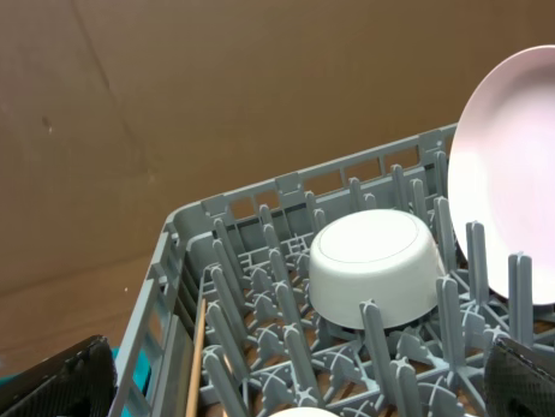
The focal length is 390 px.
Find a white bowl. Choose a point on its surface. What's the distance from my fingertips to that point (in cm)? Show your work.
Where the fingertips would meet: pixel (297, 358), depth ≈ 9.5 cm
White bowl: pixel (375, 257), depth ≈ 28.3 cm
Forward = object depth - fingertip depth = 28.3 - 9.5 = 18.8 cm
Right of the fingertips ≈ 5.6 cm
Down from the fingertips ≈ -0.4 cm
Distance = sqrt(forward^2 + right^2 + down^2) = sqrt(18.8^2 + 5.6^2 + (-0.4)^2) = 19.6 cm
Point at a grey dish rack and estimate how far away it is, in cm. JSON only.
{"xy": [231, 262], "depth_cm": 45.9}
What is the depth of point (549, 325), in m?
0.30
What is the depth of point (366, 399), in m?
0.27
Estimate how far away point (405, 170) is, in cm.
49.6
